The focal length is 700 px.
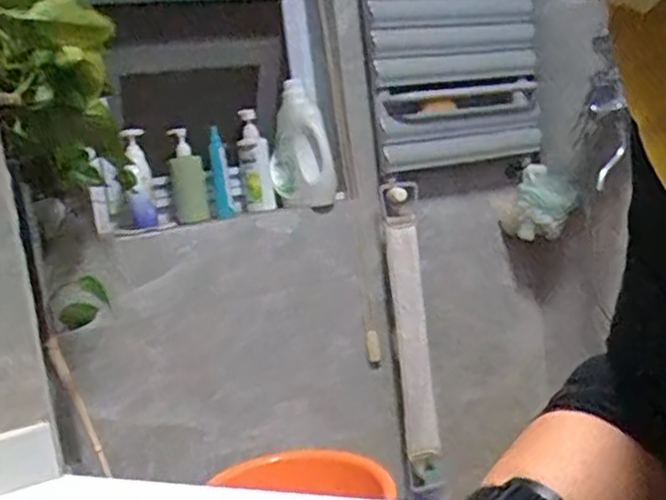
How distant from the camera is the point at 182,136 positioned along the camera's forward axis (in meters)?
1.496

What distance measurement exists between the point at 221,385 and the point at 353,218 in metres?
0.479

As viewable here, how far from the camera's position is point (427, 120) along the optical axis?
160.4 centimetres

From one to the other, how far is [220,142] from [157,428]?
0.628 meters

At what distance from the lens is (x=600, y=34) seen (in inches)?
58.26

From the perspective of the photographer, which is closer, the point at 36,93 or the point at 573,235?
the point at 36,93

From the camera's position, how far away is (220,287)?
4.907 feet

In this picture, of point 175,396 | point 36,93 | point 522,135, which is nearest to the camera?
point 36,93

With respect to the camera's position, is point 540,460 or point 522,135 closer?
point 540,460

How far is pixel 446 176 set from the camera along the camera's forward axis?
5.333 feet

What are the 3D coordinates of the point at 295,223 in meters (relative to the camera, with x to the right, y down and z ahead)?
(-0.083, -0.060, 1.548)

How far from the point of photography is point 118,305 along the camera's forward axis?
4.522ft

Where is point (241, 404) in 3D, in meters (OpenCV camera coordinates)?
(-0.201, 0.338, 1.538)

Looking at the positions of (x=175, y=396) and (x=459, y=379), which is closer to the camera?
(x=175, y=396)

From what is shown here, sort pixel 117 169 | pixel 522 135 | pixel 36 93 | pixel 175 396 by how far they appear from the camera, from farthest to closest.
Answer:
pixel 522 135 > pixel 175 396 > pixel 117 169 > pixel 36 93

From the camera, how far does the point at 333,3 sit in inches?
62.32

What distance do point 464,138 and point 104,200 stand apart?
827 millimetres

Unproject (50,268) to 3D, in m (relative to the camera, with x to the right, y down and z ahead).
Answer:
(-0.524, 0.035, 1.301)

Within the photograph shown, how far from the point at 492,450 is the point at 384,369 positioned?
1.207 ft

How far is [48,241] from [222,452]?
60.0 centimetres

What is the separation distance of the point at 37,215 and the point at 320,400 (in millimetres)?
756

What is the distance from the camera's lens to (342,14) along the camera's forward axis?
1.577m

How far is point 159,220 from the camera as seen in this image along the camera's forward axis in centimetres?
150.0
